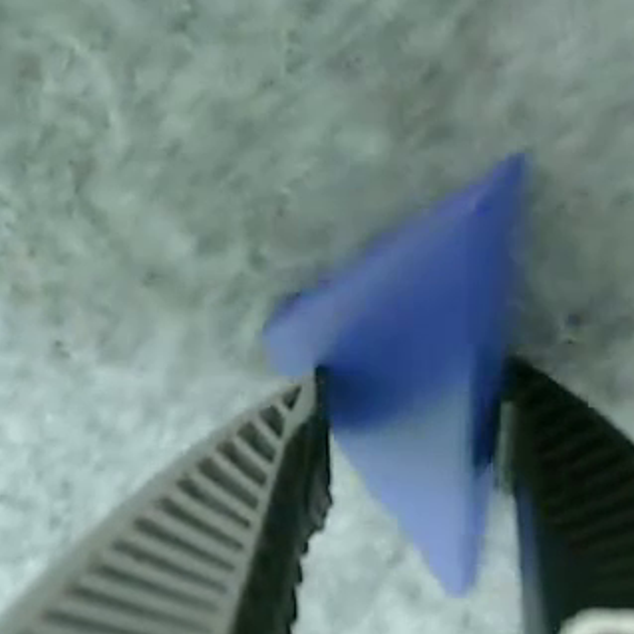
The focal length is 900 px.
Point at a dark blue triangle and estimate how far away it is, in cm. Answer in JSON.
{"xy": [404, 326], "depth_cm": 10.9}
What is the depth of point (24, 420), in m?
0.132
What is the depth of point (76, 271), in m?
0.122
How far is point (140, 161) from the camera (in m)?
0.115
